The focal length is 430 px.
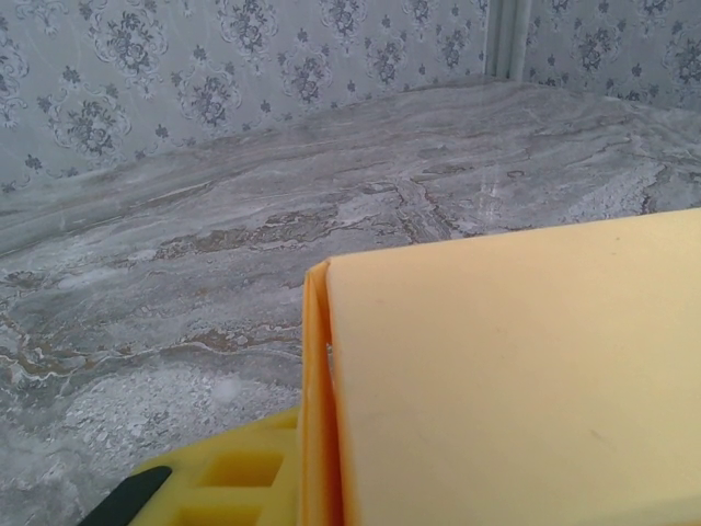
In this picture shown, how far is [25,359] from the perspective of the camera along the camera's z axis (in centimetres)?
20.0

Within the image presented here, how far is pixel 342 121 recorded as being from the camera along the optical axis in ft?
1.540

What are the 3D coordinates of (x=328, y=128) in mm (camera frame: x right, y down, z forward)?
(-29, -142, 451)

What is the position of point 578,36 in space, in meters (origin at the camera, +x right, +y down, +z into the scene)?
(0.284, -0.289, 0.541)

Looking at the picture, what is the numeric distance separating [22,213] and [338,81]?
0.354 meters

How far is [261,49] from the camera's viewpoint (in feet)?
1.488

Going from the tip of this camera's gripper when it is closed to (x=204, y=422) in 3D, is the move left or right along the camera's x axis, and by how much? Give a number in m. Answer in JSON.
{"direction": "left", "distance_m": 0.060}

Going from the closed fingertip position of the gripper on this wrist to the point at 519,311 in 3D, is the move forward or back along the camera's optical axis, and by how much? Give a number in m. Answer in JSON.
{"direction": "back", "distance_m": 0.034}

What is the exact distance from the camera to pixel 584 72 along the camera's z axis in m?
0.552

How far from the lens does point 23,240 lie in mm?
299

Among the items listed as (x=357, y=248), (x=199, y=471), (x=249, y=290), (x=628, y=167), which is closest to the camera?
(x=199, y=471)

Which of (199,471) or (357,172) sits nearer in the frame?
(199,471)

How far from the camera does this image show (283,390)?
174 millimetres

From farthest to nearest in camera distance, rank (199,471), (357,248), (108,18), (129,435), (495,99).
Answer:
(495,99) > (108,18) > (357,248) > (129,435) > (199,471)

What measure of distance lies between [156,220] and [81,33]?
0.201m

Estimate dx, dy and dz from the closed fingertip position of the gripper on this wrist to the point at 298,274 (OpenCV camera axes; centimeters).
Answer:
(-3.3, -2.9, 14.7)

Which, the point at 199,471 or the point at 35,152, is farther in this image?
the point at 35,152

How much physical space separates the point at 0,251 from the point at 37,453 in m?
0.195

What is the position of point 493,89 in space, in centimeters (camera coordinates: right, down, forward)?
(17.0, -21.5, 52.8)

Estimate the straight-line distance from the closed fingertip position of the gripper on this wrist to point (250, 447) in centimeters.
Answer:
2.9

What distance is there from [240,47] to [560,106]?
13.44 inches

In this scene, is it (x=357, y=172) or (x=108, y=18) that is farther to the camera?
(x=108, y=18)

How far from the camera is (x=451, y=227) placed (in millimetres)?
268

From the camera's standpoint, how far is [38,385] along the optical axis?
18.6cm

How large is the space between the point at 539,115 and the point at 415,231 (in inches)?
10.16

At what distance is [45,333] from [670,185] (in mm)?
390

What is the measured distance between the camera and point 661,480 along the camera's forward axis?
43 millimetres
